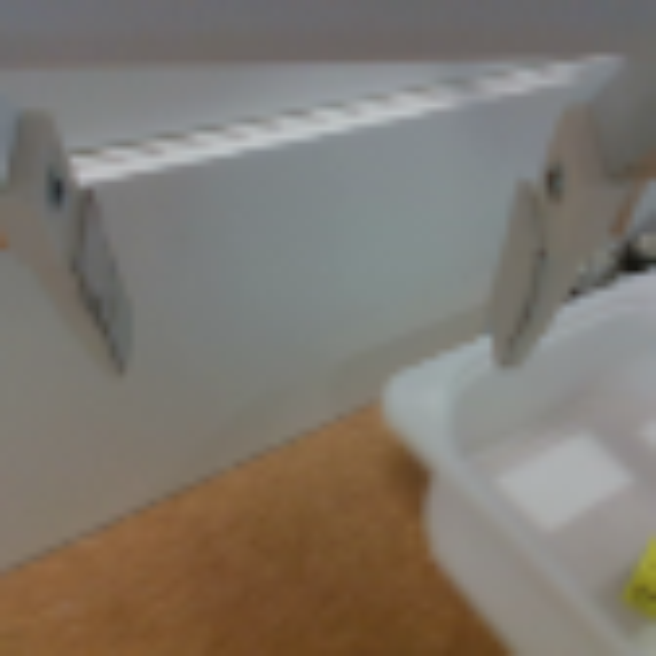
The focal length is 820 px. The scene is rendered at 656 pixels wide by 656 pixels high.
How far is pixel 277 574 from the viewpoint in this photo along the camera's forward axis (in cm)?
47.5

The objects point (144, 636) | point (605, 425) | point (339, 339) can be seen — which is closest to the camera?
point (144, 636)

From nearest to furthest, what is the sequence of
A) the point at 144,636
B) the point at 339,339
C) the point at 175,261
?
the point at 175,261 < the point at 144,636 < the point at 339,339

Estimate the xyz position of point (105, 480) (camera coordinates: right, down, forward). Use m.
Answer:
(-0.127, 0.084, 0.456)

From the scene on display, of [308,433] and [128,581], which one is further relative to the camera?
[308,433]

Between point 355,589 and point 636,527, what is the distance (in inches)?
7.67

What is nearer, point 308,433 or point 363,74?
point 363,74

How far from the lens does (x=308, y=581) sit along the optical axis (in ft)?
1.557

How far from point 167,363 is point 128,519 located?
114mm

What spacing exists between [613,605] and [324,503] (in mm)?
181

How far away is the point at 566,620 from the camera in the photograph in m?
0.410

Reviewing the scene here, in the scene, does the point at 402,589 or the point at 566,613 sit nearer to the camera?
the point at 566,613

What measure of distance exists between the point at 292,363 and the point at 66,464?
145 mm

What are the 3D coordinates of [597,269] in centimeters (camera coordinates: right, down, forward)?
(37.0, -8.5, 116.7)

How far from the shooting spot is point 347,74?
41.4cm

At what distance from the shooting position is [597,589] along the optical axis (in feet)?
1.626

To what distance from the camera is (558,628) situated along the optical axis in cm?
41.7

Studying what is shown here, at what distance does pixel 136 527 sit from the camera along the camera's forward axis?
483 mm

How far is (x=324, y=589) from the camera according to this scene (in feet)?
1.549

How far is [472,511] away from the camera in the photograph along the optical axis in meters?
0.438

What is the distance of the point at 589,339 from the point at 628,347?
0.050 meters

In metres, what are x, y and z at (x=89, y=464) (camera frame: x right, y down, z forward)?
(-0.131, 0.072, 0.439)

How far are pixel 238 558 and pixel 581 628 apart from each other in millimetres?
193
